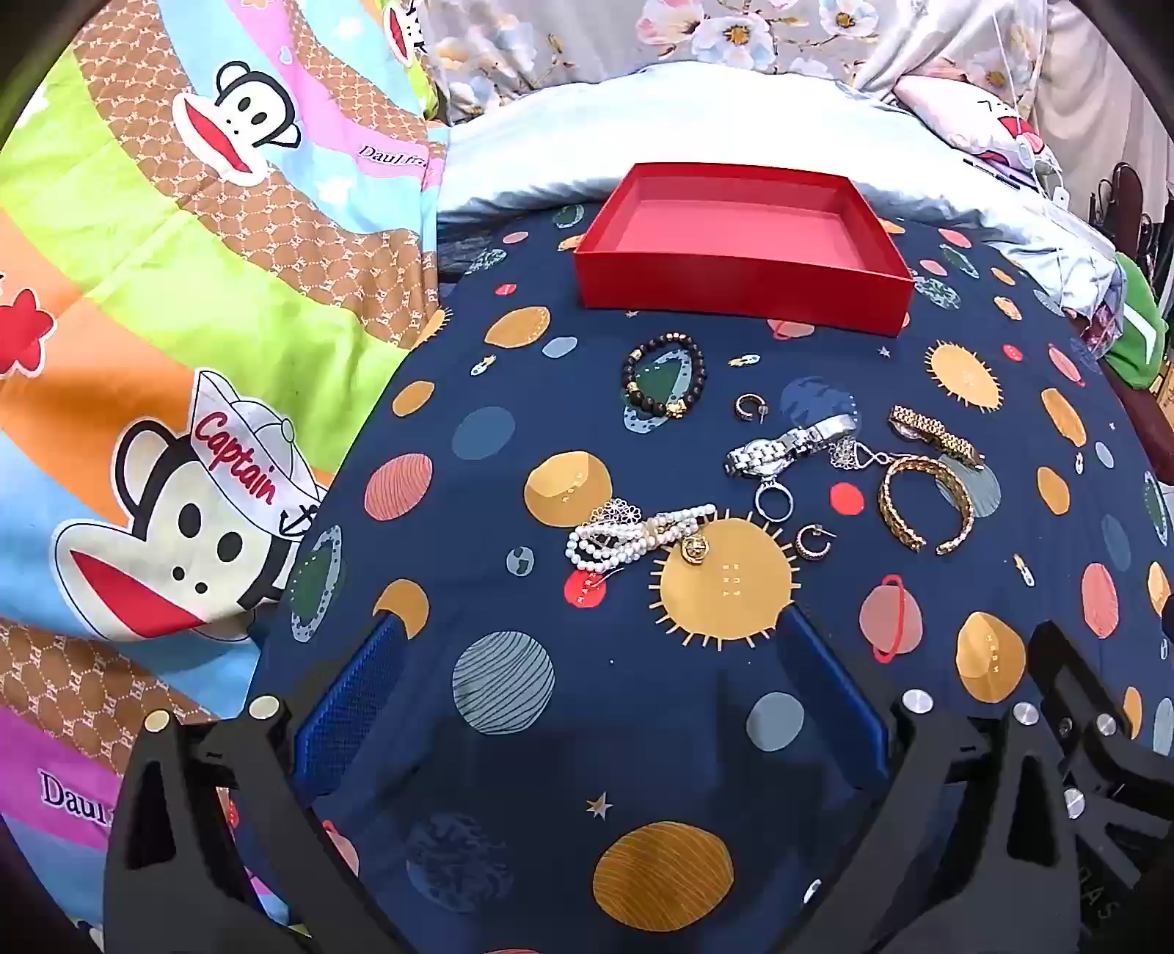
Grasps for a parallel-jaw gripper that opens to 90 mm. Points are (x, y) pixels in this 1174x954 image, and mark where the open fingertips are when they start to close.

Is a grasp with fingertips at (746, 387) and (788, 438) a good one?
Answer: No

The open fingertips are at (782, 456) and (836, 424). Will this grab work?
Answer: No

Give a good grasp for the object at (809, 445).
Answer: [[788, 413], [834, 469]]

